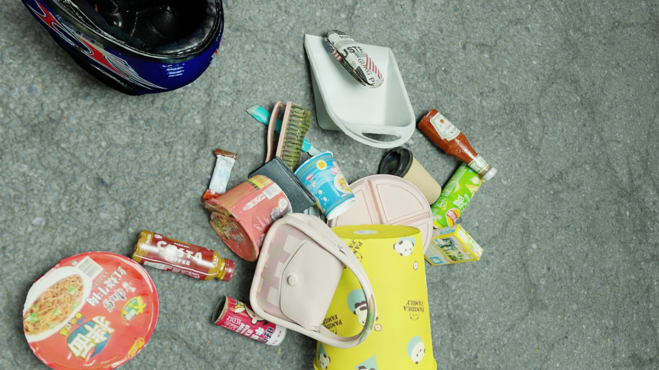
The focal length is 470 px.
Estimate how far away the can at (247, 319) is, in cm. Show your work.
Edges: (216, 307), (285, 335)
Real size: about 13.9 cm
Size in the image = sqrt((285 - 216)^2 + (335 - 307)^2) = 74 px
Depth = focal length * real size / size in the image = 470 * 13.9 / 74 = 88.3 cm
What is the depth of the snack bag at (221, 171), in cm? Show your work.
Edges: (218, 148), (204, 201)
Real size: about 10.3 cm
Size in the image = sqrt((218 - 204)^2 + (201 - 148)^2) = 55 px
Depth = focal length * real size / size in the image = 470 * 10.3 / 55 = 88.0 cm
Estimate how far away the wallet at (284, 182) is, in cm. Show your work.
Edges: (261, 166), (314, 206)
Real size: about 12.7 cm
Size in the image = sqrt((314 - 261)^2 + (206 - 166)^2) = 66 px
Depth = focal length * real size / size in the image = 470 * 12.7 / 66 = 90.4 cm
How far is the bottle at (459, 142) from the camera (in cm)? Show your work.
Edges: (424, 115), (492, 177)
Real size: about 21.0 cm
Size in the image = sqrt((492 - 424)^2 + (177 - 115)^2) = 92 px
Depth = focal length * real size / size in the image = 470 * 21.0 / 92 = 107.3 cm
